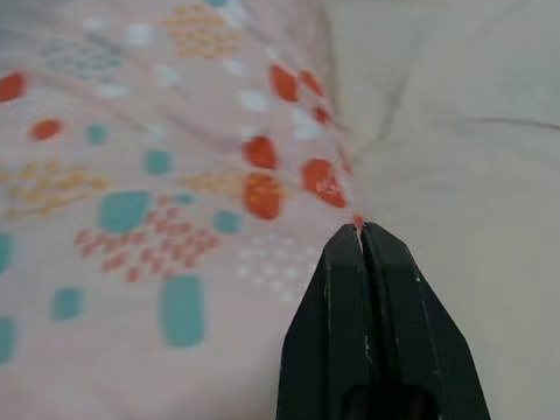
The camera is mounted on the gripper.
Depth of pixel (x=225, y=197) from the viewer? roughly 0.305 m
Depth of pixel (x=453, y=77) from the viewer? roughly 0.494 m
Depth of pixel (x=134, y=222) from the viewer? roughly 0.278 m
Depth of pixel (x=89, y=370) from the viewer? roughly 0.239 m
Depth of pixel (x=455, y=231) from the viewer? roughly 0.391 m
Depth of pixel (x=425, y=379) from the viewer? roughly 0.067 m
